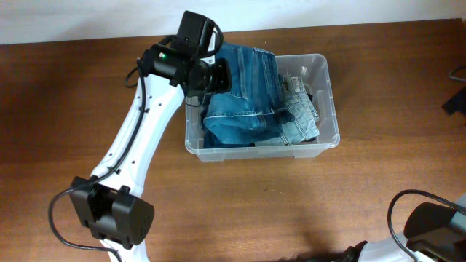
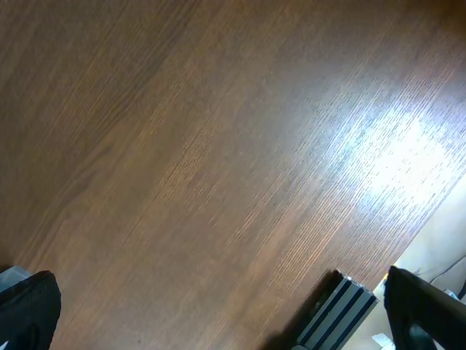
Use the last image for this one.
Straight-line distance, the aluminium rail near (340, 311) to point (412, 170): 8 inches.
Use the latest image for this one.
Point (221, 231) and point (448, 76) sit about 13 inches from each other.
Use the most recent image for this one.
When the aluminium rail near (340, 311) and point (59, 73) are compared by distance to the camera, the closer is point (59, 73).
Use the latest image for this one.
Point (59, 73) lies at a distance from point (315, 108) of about 12 inches.
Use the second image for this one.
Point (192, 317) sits 16 inches from the camera.
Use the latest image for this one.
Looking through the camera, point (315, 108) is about 15 inches away.
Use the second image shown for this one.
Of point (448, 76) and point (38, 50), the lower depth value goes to point (38, 50).
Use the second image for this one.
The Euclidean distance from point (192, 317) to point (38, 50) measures 15 inches.
